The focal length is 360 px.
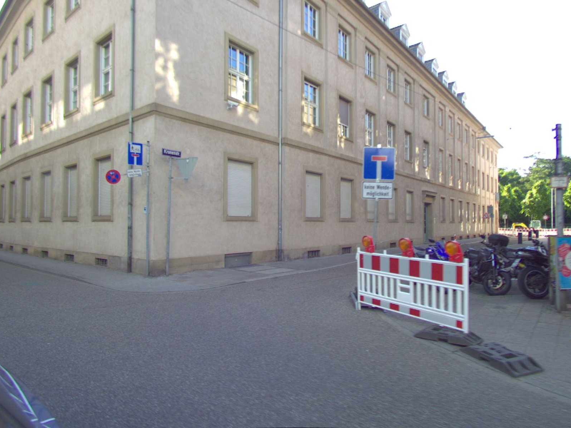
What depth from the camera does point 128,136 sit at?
38.6ft

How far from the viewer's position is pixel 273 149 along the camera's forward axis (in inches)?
575

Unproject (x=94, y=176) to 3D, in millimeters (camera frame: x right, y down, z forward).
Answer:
(-6951, -1345, 13365)

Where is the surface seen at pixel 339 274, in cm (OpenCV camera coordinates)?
(178, 193, 1160)

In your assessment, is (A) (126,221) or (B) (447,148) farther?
(B) (447,148)

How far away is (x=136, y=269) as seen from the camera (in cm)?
1109

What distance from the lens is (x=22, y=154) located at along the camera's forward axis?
62.7 feet

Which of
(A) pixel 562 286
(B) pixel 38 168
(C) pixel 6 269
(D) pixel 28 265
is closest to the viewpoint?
(A) pixel 562 286

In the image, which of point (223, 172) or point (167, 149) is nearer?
point (167, 149)

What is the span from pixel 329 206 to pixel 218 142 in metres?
6.79

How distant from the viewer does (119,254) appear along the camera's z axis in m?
11.9

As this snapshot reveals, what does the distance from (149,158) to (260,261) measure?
5.55 metres

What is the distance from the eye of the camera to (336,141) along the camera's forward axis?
17668mm

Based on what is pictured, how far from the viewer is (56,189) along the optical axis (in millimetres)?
15741

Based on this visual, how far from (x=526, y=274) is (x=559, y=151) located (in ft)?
8.00

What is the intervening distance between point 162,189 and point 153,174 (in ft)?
1.68

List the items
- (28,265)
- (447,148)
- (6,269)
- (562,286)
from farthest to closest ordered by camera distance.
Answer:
(447,148), (28,265), (6,269), (562,286)

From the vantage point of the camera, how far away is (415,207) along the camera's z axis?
1019 inches

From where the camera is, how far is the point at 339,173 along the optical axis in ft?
58.7

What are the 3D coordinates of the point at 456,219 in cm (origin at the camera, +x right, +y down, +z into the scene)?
(1667, 55, 3390)

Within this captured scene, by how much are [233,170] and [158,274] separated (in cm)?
452

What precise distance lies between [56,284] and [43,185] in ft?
30.2

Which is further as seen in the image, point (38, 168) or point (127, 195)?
point (38, 168)
